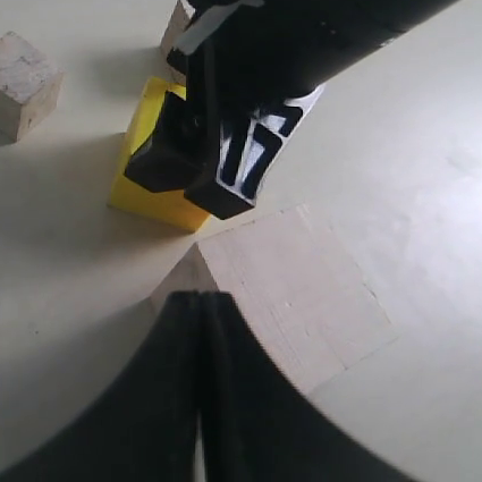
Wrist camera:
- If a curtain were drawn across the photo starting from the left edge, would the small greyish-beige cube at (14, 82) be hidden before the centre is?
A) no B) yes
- B
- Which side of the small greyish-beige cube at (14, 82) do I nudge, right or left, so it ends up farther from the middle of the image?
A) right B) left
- A
